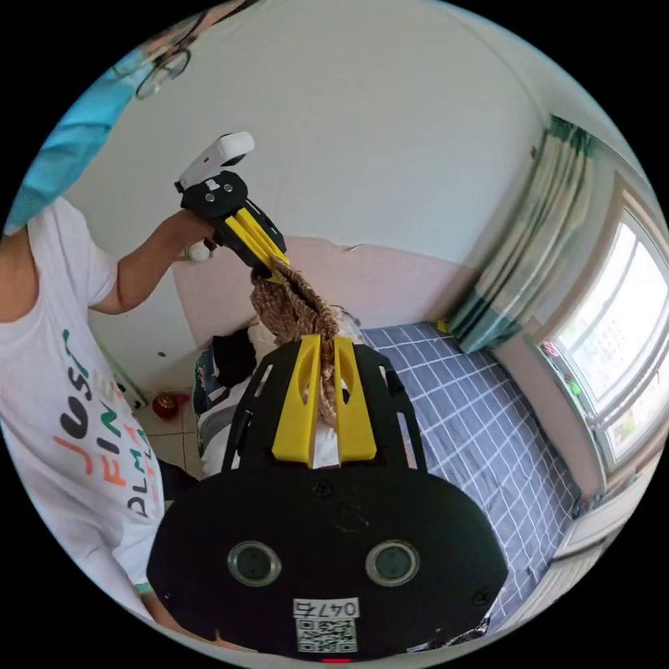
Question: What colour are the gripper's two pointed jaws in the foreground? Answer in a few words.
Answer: Bright yellow

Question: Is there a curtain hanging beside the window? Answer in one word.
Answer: Yes

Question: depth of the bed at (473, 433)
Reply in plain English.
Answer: Roughly 958 mm from the viewpoint.

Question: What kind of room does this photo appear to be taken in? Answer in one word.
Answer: Bedroom

